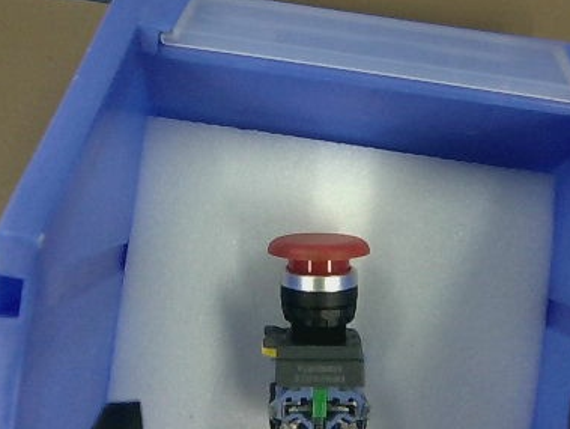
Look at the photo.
From where this photo was taken, how far away is the red-capped button located at (316, 330)? Use centimetres. Round it. Format: JSON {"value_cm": 25}
At what distance from the camera does the spot at pixel (564, 223) appear? Use centimetres. Round it. Format: JSON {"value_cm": 28}
Tell me the distance from the viewpoint to the spot at pixel (516, 372). Use centimetres. Round it. Format: JSON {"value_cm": 29}
What's the range from the camera to the spot at pixel (518, 125)? Use centimetres. Round it. Format: JSON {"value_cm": 26}
